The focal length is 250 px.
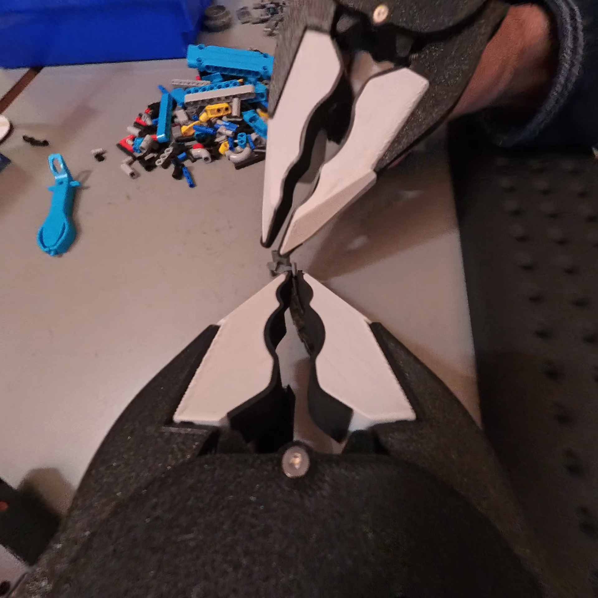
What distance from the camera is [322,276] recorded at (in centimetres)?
18.7

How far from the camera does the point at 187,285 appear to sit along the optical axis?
0.628 ft

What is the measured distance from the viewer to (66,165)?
23.3cm

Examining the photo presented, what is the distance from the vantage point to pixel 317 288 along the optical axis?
0.117 metres

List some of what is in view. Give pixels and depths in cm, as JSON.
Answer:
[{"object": "pale tabletop", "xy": [135, 307], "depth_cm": 18.7}]

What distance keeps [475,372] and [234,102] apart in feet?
1.007

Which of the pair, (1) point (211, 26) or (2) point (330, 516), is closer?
(2) point (330, 516)

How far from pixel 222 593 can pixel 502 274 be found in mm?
194

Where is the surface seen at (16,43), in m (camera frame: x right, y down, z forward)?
(-0.348, -0.315, 0.309)

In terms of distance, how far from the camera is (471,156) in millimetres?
203

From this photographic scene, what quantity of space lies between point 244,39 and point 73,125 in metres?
0.236

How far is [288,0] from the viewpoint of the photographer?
340 mm

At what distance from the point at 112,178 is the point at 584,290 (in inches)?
14.89

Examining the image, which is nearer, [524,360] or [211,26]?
[524,360]

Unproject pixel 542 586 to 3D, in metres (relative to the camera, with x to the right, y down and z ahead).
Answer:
(0.038, 0.045, 0.040)

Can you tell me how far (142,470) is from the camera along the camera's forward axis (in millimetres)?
53

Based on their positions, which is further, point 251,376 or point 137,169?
point 137,169

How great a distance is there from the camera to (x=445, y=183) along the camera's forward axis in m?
0.213
